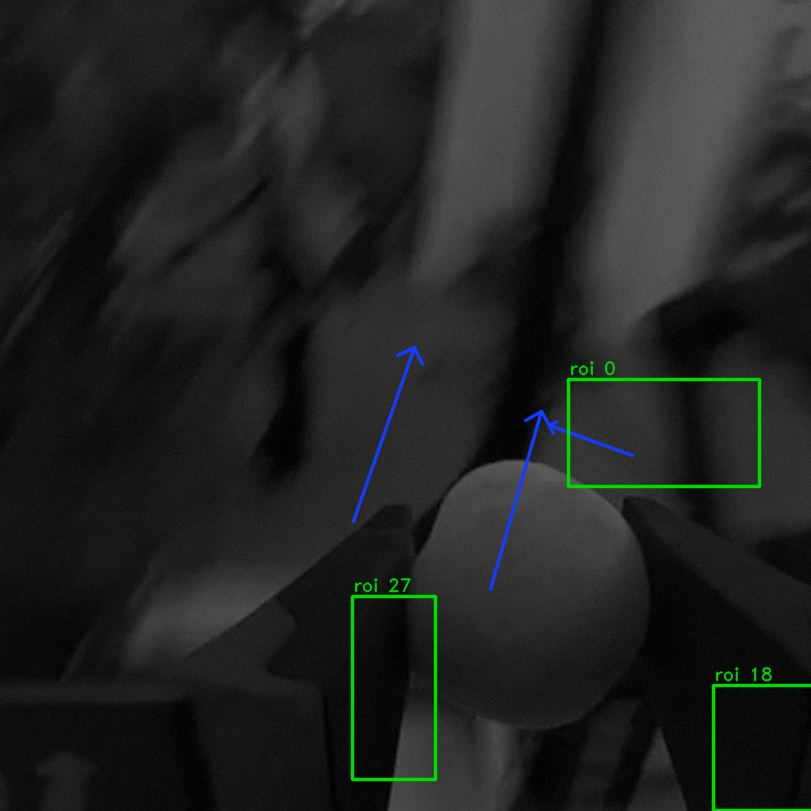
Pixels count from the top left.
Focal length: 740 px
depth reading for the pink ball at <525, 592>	8.9 centimetres.
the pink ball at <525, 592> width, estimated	3.0 centimetres.
